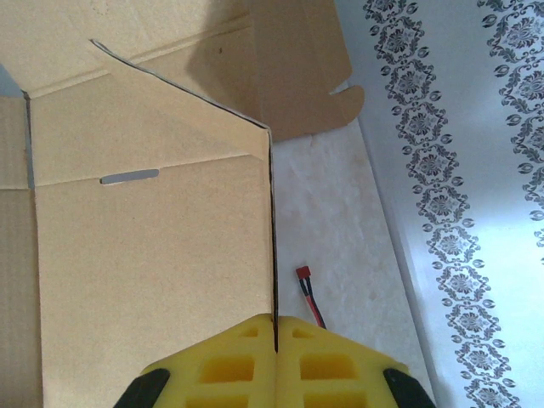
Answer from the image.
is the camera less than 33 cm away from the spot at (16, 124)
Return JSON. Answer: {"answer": true}
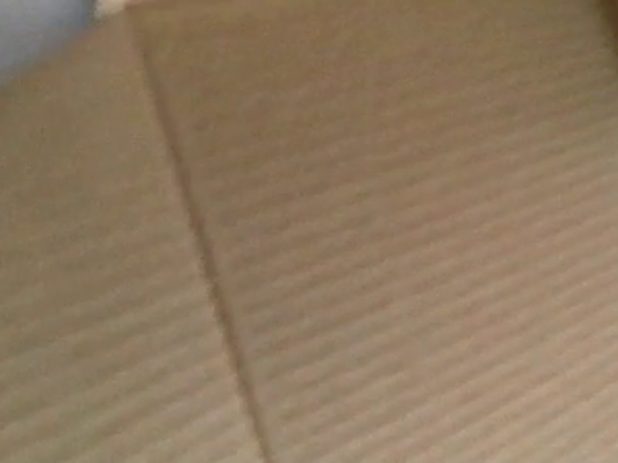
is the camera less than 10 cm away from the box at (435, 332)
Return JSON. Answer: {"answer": false}
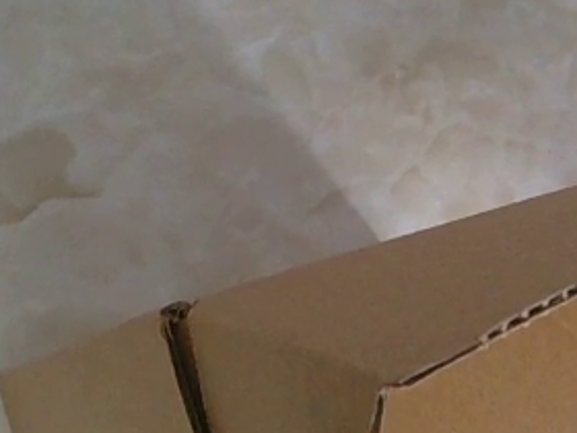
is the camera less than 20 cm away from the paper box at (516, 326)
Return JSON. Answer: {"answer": true}
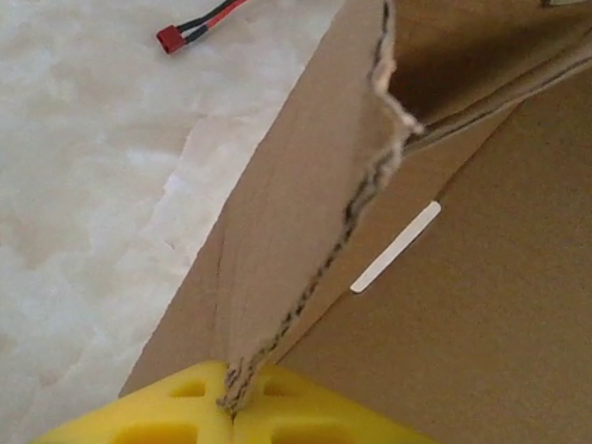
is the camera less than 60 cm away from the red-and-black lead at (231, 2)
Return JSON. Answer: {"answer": true}
